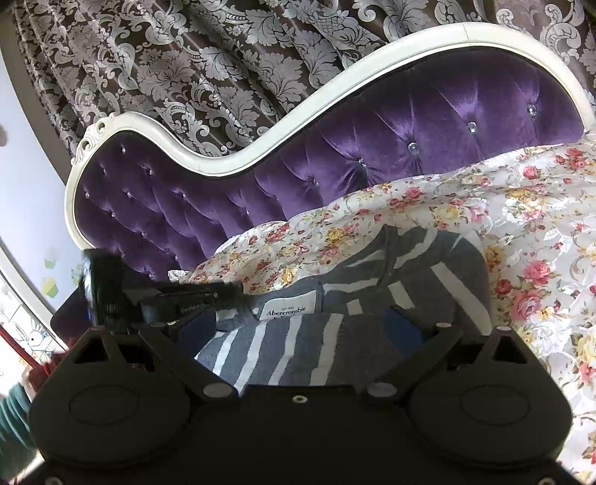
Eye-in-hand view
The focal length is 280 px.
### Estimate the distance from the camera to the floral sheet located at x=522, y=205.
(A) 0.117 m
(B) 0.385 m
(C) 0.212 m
(C)

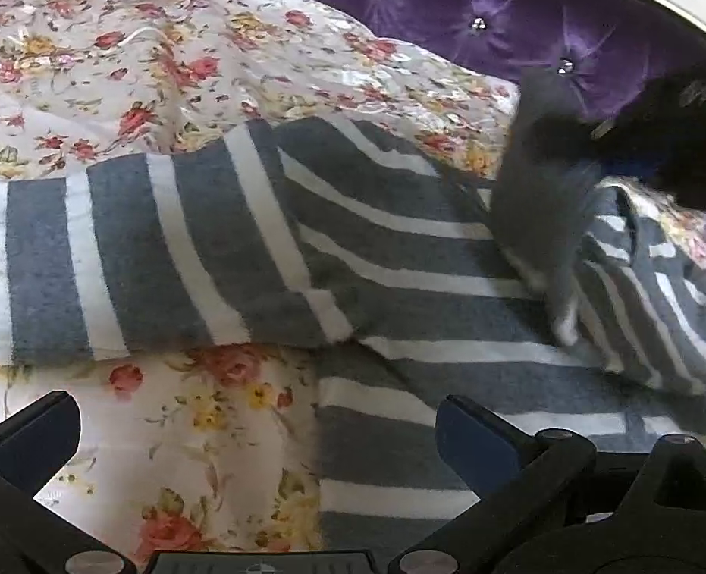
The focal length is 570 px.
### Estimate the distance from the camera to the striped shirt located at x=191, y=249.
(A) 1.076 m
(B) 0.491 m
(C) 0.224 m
(C)

